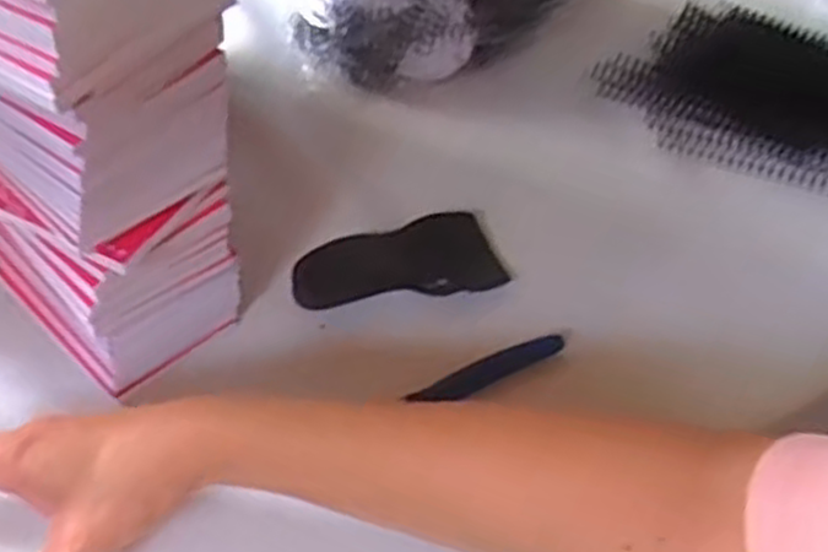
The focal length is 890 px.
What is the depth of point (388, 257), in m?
0.51
